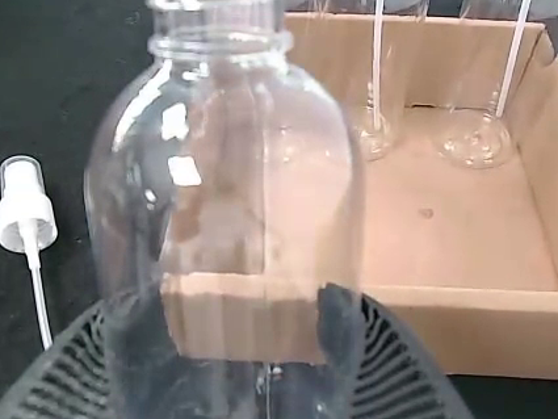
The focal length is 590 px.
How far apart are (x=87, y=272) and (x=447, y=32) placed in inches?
6.81

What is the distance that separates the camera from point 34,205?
23.9 centimetres

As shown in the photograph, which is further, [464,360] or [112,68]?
[112,68]

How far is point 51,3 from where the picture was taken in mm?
321

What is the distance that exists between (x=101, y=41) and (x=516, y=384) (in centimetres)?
24.6

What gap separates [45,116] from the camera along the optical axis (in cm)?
27.8

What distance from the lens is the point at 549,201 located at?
23.7cm

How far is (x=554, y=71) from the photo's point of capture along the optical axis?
23.6cm

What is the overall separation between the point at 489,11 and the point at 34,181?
0.637ft

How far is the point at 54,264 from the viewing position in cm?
23.7

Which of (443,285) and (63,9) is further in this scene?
(63,9)

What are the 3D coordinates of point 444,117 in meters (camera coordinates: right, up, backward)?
(0.075, 0.042, -0.272)

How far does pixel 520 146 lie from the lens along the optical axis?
0.263m

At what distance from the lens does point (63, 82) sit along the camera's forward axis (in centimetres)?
29.0

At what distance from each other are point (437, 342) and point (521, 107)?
0.116 metres

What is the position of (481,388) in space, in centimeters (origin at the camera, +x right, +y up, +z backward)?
(7.0, -6.2, -21.0)

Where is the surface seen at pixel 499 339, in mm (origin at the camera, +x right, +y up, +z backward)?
(69, -41, -189)

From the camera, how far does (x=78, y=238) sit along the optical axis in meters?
0.244

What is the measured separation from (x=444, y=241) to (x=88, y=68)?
0.189 meters

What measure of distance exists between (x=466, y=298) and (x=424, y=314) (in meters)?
0.013
